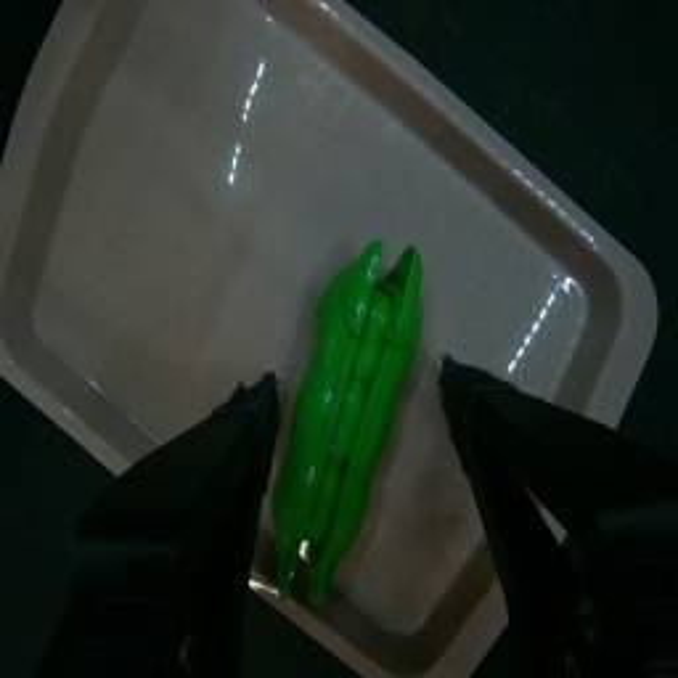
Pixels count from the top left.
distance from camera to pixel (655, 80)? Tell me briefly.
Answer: Around 148 millimetres.
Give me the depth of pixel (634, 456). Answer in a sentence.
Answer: It's 81 millimetres away.
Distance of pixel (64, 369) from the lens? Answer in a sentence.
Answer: Its depth is about 164 millimetres.
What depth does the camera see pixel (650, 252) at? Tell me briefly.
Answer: Somewhere near 150 millimetres.
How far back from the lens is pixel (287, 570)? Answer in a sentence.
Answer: Its depth is about 138 millimetres.
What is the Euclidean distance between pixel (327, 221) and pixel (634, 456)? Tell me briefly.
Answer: Straight line: 110 millimetres.
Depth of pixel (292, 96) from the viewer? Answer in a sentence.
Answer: It's roughly 155 millimetres from the lens.
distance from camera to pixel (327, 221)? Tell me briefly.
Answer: 156 millimetres, roughly.
